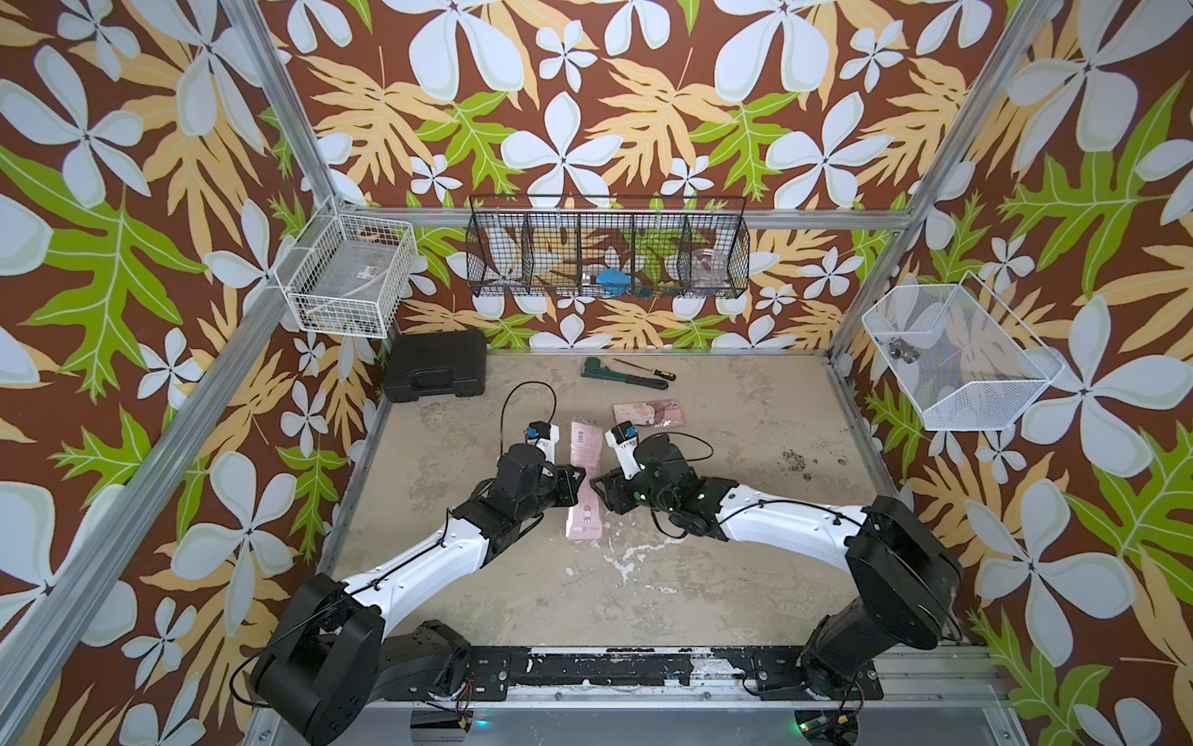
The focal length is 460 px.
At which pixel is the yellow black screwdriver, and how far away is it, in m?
(663, 374), 1.172 m
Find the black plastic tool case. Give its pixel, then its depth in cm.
(427, 363), 119.6 cm
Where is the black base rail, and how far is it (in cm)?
(444, 678), 65.0 cm
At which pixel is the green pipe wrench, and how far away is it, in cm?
(592, 367), 118.2 cm
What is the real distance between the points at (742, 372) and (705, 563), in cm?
52.9
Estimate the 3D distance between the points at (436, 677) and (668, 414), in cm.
71.0
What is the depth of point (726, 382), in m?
1.18
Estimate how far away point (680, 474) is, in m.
0.67
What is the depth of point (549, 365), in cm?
121.2
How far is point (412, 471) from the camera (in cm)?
100.8
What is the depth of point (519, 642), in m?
0.80
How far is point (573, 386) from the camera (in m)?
1.16
